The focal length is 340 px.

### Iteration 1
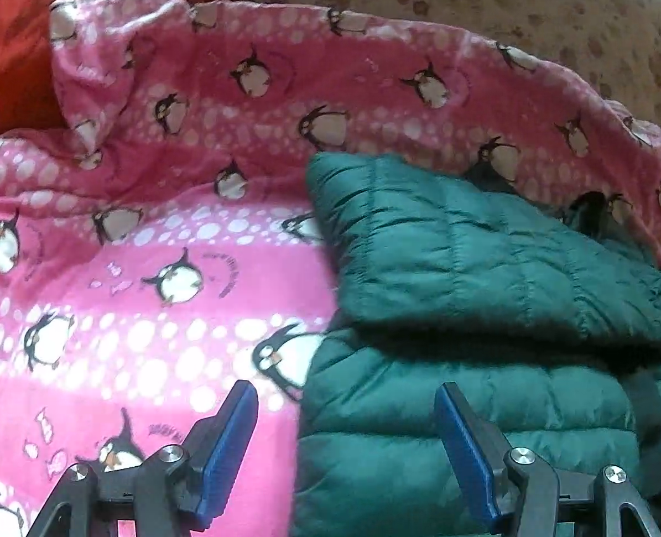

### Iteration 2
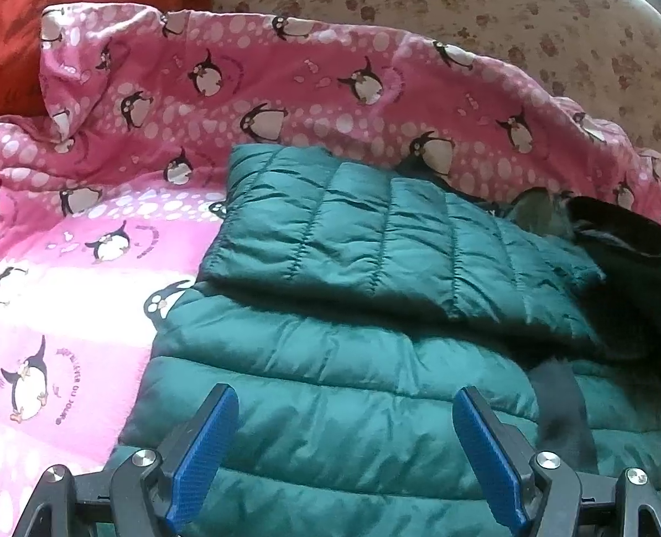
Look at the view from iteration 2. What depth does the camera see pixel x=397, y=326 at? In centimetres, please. Pixel x=397, y=326 sits 18 centimeters from the camera.
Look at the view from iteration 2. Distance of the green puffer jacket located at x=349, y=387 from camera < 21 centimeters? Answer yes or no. Yes.
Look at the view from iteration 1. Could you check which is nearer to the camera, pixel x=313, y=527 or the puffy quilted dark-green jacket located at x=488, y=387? Of the puffy quilted dark-green jacket located at x=488, y=387 and pixel x=313, y=527, the one nearer the lens is pixel x=313, y=527.
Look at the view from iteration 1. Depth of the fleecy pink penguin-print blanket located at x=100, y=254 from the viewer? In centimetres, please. The fleecy pink penguin-print blanket located at x=100, y=254 appears at a camera distance of 25 centimeters.
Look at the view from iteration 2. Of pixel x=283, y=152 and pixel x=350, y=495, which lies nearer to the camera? Between pixel x=350, y=495 and pixel x=283, y=152, the nearer to the camera turns out to be pixel x=350, y=495.
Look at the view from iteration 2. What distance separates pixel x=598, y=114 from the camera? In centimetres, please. Pixel x=598, y=114 lies at roughly 33 centimeters from the camera.
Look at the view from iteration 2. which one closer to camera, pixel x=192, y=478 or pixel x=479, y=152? Between pixel x=192, y=478 and pixel x=479, y=152, the one more in the foreground is pixel x=192, y=478.
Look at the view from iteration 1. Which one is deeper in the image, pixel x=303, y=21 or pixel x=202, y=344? Of pixel x=202, y=344 and pixel x=303, y=21, the more remote from the camera is pixel x=303, y=21.
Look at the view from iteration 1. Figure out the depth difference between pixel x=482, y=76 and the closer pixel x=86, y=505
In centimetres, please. The camera's distance to pixel x=482, y=76 is greater than its distance to pixel x=86, y=505 by 24 centimeters.
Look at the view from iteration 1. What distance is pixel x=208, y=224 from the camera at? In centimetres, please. Along the camera's viewing axis, pixel x=208, y=224 is 28 centimeters out.
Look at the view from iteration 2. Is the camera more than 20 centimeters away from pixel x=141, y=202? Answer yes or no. Yes.
